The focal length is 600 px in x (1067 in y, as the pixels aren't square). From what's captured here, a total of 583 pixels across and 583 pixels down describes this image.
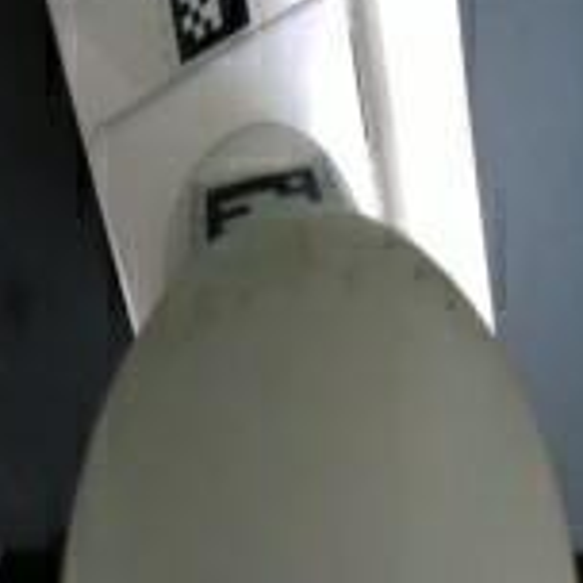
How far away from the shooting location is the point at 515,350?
0.732ft

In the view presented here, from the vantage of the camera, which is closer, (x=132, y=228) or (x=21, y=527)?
(x=132, y=228)

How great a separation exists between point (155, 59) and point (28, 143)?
4.7 centimetres

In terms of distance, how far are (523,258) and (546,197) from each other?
0.045 ft

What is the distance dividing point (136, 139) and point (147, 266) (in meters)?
0.016

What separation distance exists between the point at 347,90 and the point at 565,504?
0.162 meters

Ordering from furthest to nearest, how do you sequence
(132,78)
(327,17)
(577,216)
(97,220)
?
1. (577,216)
2. (97,220)
3. (132,78)
4. (327,17)

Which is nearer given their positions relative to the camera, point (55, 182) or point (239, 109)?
point (239, 109)

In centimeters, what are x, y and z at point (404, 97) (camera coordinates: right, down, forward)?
(3.1, -2.9, 16.5)

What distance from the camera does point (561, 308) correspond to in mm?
222

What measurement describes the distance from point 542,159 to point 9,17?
172mm

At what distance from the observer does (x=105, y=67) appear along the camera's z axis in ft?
0.553

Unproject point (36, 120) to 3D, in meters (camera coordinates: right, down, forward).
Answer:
(-0.078, -0.029, 0.182)

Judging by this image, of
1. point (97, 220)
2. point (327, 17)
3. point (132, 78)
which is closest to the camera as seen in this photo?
point (327, 17)

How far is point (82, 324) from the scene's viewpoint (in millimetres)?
197

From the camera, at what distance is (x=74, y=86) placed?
0.170 metres

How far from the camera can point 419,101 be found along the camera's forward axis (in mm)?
165

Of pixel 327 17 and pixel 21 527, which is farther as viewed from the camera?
pixel 21 527

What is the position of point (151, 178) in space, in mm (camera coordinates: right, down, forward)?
(-29, -13, 126)

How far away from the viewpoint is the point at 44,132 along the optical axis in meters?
0.183

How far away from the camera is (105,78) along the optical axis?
0.169 meters

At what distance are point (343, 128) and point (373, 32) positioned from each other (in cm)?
4.2

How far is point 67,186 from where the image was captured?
0.615 ft
